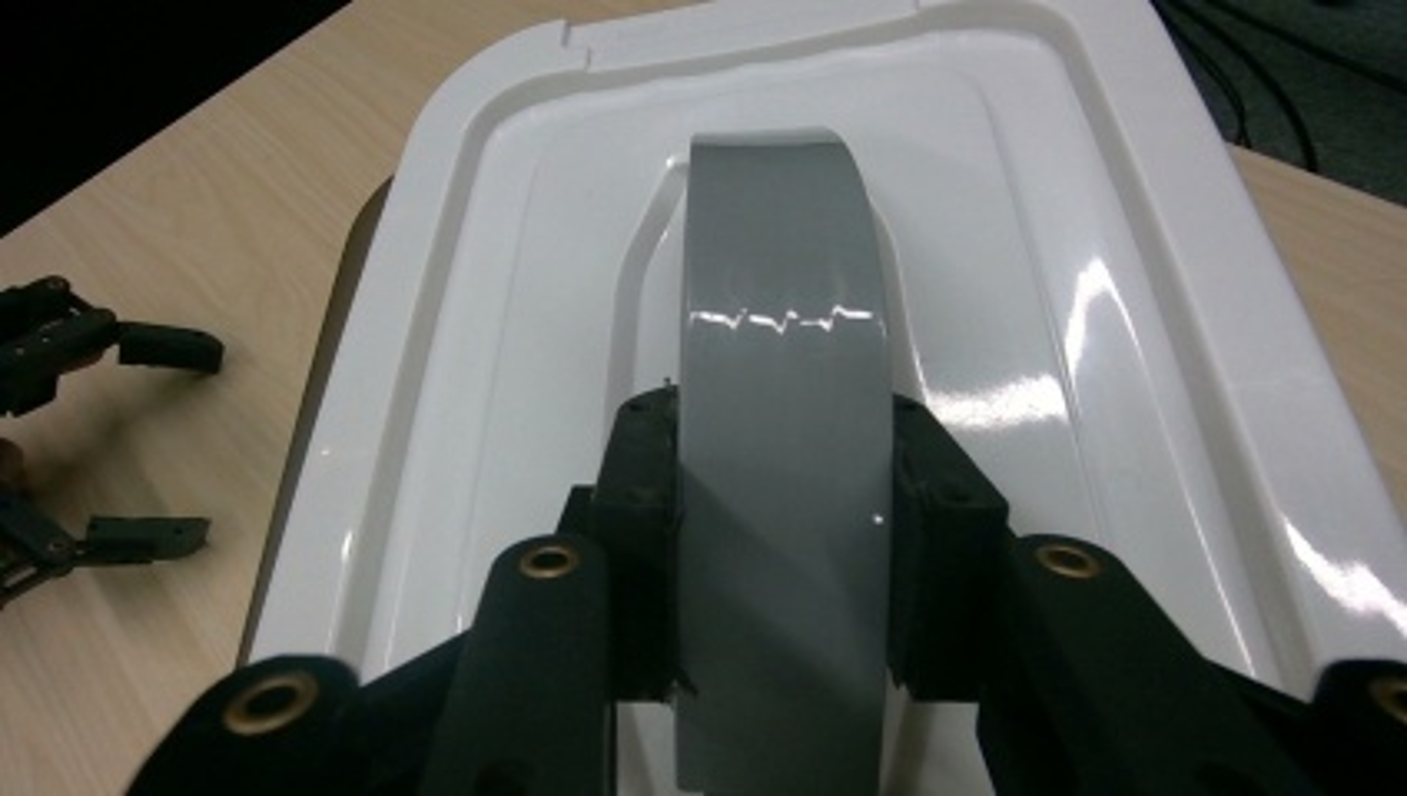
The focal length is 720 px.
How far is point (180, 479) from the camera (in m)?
0.328
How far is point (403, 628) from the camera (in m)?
0.105
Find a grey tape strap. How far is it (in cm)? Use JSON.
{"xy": [778, 522], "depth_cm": 8.0}
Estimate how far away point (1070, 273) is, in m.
0.121
